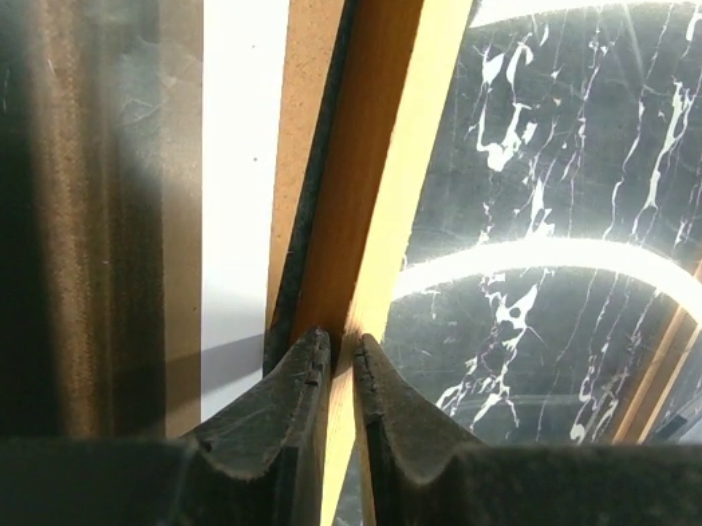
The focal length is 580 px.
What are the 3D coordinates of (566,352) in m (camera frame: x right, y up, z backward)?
(0.112, -0.047, -0.300)

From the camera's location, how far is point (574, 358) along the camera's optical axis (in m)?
0.312

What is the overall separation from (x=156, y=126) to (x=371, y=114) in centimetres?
4.6

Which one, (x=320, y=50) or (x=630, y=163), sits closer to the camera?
(x=320, y=50)

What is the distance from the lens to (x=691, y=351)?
0.487m

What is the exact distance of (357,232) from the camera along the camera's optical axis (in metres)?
0.135

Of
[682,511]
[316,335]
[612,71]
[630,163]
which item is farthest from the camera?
[630,163]

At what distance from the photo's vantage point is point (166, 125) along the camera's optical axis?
0.347ft

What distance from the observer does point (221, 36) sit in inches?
4.15

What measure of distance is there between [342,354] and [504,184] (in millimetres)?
90

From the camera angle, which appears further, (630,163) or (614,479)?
(630,163)

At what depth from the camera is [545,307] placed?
26.0cm

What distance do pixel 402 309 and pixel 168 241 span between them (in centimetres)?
9.3

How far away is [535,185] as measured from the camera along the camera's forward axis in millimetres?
209

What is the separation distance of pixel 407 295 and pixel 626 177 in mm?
133

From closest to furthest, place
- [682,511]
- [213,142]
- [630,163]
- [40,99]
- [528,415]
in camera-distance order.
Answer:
[682,511] < [40,99] < [213,142] < [630,163] < [528,415]

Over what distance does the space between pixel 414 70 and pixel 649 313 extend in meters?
0.308

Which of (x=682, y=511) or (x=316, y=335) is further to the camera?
(x=316, y=335)

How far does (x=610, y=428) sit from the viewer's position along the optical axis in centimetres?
42.2

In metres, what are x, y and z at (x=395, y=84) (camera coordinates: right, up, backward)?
(0.009, 0.037, -0.122)

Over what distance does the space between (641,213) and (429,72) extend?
0.203 m

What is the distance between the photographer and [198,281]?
0.410ft

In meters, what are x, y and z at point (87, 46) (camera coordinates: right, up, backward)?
(-0.042, 0.035, -0.092)
